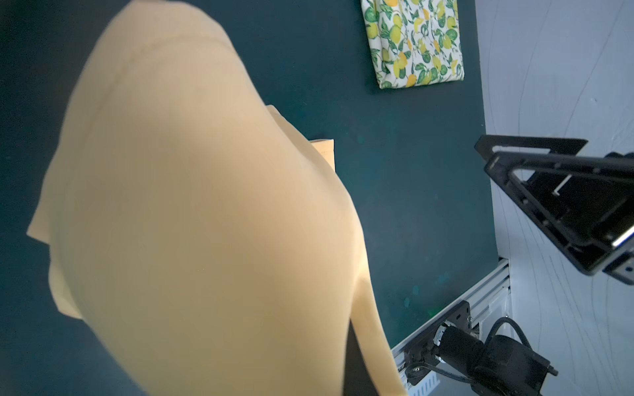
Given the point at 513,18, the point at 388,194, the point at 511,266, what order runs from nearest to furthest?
1. the point at 388,194
2. the point at 513,18
3. the point at 511,266

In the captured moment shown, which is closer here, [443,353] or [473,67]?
[443,353]

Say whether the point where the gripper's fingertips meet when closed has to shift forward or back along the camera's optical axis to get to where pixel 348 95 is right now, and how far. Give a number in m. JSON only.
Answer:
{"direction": "forward", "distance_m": 0.230}

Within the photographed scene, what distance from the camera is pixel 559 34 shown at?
0.41m

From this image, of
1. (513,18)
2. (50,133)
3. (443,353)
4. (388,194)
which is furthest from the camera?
(513,18)

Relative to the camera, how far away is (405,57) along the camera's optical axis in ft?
1.13

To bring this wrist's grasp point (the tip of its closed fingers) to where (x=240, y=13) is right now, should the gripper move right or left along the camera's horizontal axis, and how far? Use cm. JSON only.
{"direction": "left", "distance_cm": 8.3}

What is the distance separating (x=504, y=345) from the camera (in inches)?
14.00

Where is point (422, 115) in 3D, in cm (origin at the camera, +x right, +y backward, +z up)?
(19.9, -40.2, 12.9)

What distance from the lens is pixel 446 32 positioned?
1.346 feet

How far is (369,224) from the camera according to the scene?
0.34 m

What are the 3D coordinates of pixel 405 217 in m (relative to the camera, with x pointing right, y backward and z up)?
(0.160, -0.382, -0.042)

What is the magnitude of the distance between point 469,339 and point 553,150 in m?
0.35

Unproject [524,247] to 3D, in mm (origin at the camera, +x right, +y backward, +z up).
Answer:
(507, -532, -126)

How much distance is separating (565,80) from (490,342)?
462 millimetres

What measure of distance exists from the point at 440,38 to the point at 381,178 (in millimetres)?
271

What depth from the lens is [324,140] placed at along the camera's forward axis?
0.989 ft

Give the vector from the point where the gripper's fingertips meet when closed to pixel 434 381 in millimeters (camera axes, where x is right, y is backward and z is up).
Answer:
(229, -323, -283)

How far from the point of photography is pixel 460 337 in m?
0.40

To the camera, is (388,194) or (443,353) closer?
(388,194)

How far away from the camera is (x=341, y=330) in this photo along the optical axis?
2.96 inches

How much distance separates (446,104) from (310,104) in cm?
30.7

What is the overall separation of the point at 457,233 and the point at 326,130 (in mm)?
352

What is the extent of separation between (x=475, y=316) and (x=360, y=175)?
0.44 m

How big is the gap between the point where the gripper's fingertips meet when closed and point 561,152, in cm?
25.0

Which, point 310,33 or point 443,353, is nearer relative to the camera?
point 310,33

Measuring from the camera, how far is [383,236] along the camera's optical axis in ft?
1.17
